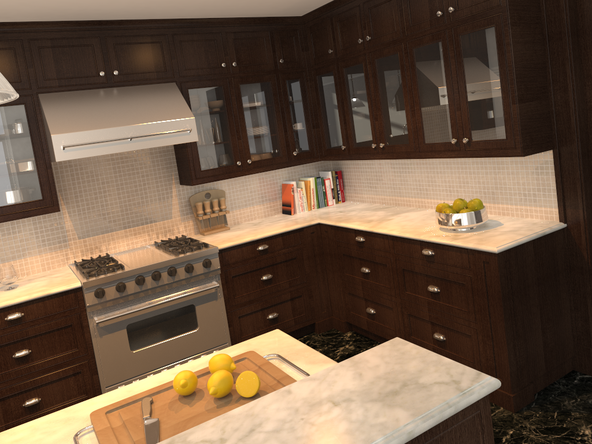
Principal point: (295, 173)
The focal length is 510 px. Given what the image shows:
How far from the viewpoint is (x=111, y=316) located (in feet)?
10.7

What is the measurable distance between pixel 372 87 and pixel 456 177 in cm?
88

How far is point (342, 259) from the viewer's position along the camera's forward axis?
3.94 meters

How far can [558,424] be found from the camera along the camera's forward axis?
2.59 m

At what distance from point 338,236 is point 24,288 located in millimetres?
2174

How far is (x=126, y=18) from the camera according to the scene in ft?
11.7

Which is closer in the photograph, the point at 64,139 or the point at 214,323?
the point at 64,139

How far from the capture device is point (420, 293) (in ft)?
10.7

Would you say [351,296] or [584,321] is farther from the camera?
[351,296]

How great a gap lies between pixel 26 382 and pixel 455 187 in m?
3.04

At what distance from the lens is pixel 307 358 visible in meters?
1.72

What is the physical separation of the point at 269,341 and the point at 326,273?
7.51 feet

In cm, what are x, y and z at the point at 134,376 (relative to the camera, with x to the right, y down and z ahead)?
(-107, 133, 337)

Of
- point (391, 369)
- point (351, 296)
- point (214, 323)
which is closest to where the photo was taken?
point (391, 369)

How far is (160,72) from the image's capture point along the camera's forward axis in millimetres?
3758

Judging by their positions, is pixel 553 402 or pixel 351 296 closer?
pixel 553 402

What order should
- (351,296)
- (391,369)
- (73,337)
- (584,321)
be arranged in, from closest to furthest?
(391,369) < (584,321) < (73,337) < (351,296)

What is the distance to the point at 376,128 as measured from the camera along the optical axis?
3792mm

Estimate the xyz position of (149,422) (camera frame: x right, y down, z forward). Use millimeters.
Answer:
(-405, 688, 1412)

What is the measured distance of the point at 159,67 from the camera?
12.3 feet

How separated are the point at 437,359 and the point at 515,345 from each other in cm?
183

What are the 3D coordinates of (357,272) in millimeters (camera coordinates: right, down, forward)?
(459, 733, 3807)

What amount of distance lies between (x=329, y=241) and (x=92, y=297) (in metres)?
1.77
